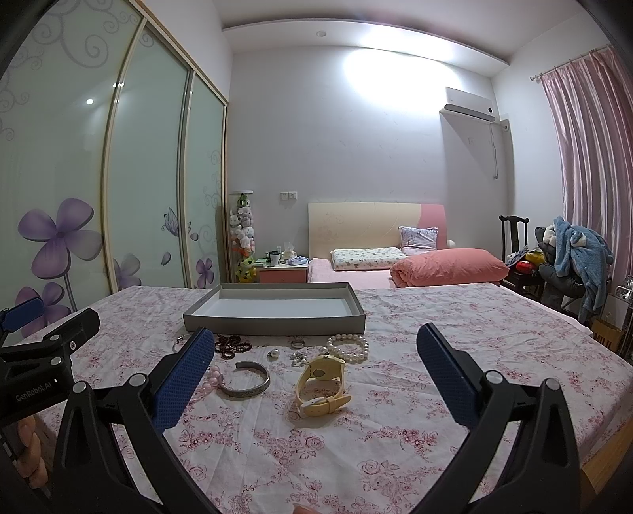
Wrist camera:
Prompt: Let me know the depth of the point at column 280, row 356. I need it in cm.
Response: 33.8 centimetres.

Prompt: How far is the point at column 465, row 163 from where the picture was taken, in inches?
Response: 92.7 inches.

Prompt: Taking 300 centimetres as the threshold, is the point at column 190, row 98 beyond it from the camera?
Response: No.

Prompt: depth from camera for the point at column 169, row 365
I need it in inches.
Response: 2.8 inches.

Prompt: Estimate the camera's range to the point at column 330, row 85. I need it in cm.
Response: 223.3 centimetres.

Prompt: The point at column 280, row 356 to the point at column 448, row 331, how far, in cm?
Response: 29.1 centimetres.

